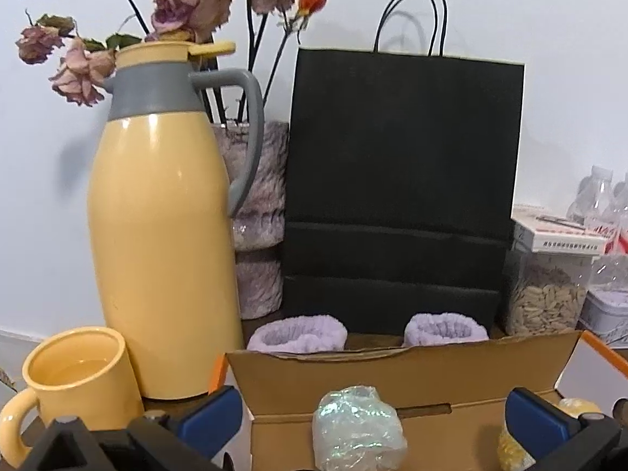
Prompt: Could you tell me whether the black paper bag @ column 402, row 174 would fit into a gap 150 millimeters wide? Write 1 for yes and 0 for no.
Response: 0

Prompt: Judging from the image, how far is the open cardboard box @ column 402, row 370 from the black paper bag @ column 402, row 174?
Response: 218 millimeters.

Prompt: What distance is the open cardboard box @ column 402, row 370 from the camera at?
Response: 328 millimeters.

Prompt: whats closer to the camera the yellow thermos @ column 167, row 250 or the yellow mug @ column 77, row 387
Response: The yellow mug.

